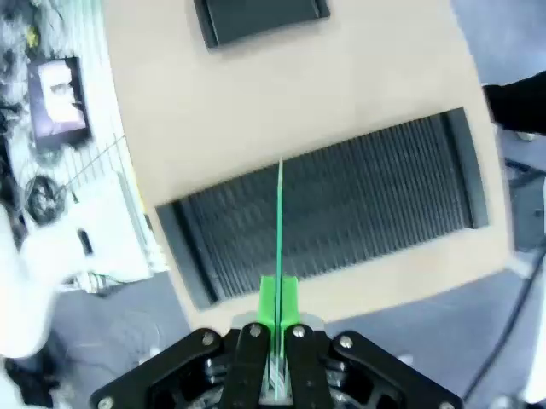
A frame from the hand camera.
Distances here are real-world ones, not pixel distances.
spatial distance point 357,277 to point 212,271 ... 23.0 cm.
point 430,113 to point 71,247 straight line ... 65.4 cm.
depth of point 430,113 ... 41.0 cm.
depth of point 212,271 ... 47.3 cm.
